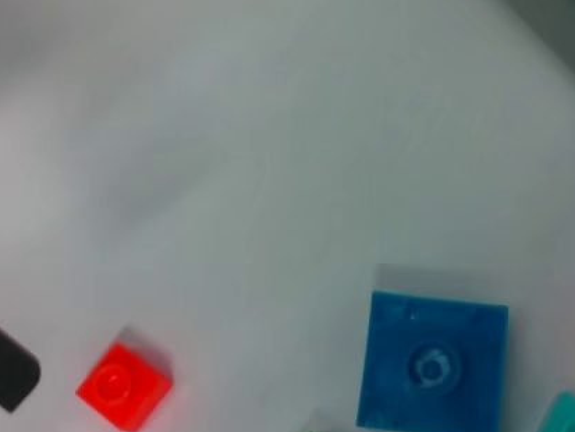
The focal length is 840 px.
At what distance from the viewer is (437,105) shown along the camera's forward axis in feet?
0.71

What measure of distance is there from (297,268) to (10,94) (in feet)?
0.31

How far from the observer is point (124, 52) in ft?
0.78

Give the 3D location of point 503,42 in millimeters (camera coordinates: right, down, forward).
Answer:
(56, -45, 220)

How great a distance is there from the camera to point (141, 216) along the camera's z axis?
0.728ft

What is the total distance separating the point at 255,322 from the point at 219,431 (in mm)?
27

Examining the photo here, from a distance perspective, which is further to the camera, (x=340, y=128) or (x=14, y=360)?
(x=340, y=128)

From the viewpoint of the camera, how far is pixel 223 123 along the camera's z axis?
0.23 m

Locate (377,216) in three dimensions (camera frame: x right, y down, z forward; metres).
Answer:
(0.023, 0.000, 0.212)

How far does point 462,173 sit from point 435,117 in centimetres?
1.7

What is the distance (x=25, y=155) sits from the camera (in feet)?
0.76

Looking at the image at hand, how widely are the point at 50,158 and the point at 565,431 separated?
147 mm

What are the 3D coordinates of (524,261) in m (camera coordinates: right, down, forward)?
(0.058, 0.011, 0.203)

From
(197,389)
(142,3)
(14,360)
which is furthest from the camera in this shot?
(142,3)

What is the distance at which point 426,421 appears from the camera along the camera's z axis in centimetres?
18.5

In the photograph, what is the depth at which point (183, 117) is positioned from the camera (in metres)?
0.23

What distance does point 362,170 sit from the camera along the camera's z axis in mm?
216

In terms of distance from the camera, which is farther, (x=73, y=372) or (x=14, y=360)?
(x=73, y=372)

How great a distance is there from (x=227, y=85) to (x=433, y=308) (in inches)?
3.28

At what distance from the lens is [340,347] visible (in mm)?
204

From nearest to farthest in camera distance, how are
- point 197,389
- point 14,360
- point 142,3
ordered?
1. point 14,360
2. point 197,389
3. point 142,3

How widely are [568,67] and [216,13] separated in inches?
3.75
